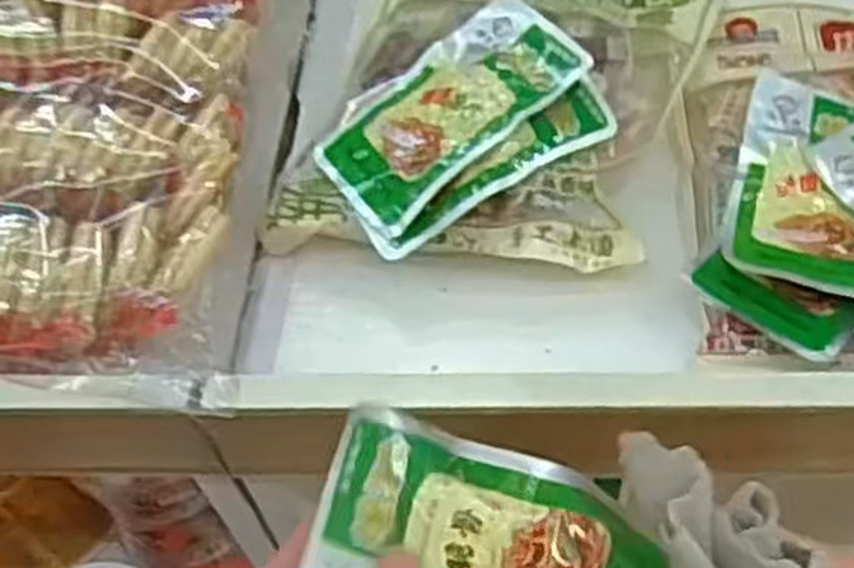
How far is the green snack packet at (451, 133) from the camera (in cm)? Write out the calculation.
Opposite edges: (345, 200), (552, 23)
True size ≈ 14.9 cm
Size in the image = √((552 - 345)² + (200 - 23)²) = 272 px
Focal length ≈ 1020 px
Depth = focal length · true size / size in the image = 1020 · 14.9 / 272 = 55.9 cm
